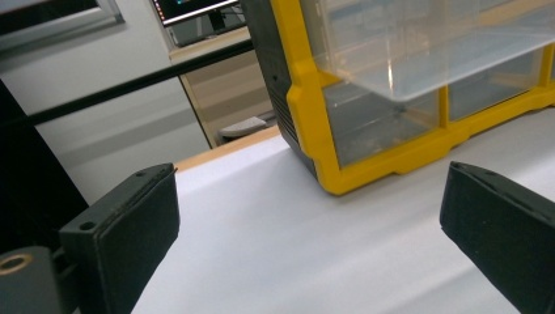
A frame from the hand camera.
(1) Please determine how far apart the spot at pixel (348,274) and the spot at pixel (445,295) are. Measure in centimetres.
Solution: 5.8
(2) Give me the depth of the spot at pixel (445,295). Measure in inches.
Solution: 6.5
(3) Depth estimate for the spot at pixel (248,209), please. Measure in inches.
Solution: 11.6
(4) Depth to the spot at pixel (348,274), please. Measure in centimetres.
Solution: 19.4
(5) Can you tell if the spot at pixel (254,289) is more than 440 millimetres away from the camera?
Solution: no
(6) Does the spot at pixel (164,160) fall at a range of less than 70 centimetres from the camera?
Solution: no
